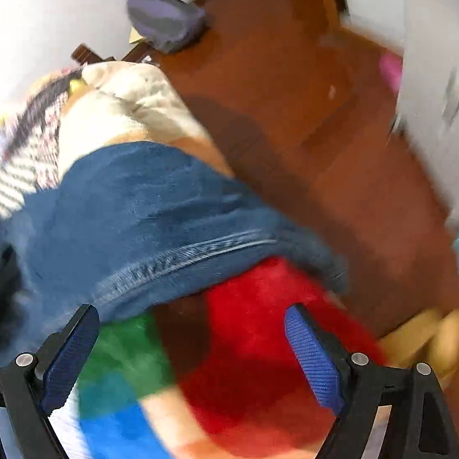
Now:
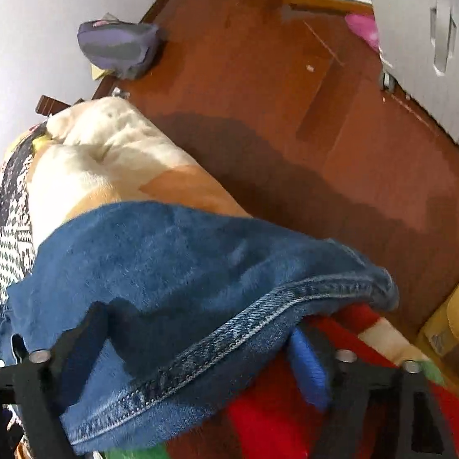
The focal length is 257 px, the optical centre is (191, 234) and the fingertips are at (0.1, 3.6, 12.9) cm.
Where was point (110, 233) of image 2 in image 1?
[142, 160]
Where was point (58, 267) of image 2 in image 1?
[96, 173]
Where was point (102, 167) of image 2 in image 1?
[137, 118]
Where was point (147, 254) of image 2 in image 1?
[169, 179]
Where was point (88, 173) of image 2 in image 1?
[129, 118]
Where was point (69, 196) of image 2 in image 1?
[109, 129]
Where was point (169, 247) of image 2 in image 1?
[186, 179]
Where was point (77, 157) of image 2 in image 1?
[120, 104]
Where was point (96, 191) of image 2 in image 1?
[135, 131]
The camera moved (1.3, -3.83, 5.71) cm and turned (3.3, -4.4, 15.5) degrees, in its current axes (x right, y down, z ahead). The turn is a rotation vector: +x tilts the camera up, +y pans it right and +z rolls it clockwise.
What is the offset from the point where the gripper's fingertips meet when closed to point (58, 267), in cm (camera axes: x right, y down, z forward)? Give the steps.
Same point in image 1: (96, 173)
Lens distortion: too large to triangulate
Depth by eye ≈ 15.0 cm
Right of the camera ≈ -8.6 cm
Down from the camera ≈ 2.2 cm
From the fingertips = (right, down, depth) - fingertips = (-8.6, 2.2, 15.0) - (0.1, 3.6, 12.9) = (-8.7, -1.4, 2.1) cm
Between the fingers? no
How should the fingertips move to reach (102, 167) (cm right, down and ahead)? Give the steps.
Same point in image 1: (137, 118)
Lens distortion: too large to triangulate
Depth by eye ≈ 22.6 cm
Right of the camera ≈ -8.4 cm
Down from the camera ≈ -6.3 cm
From the fingertips = (right, down, depth) - fingertips = (-8.4, -6.3, 22.6) - (0.1, 3.6, 12.9) = (-8.5, -9.9, 9.7) cm
Between the fingers? no
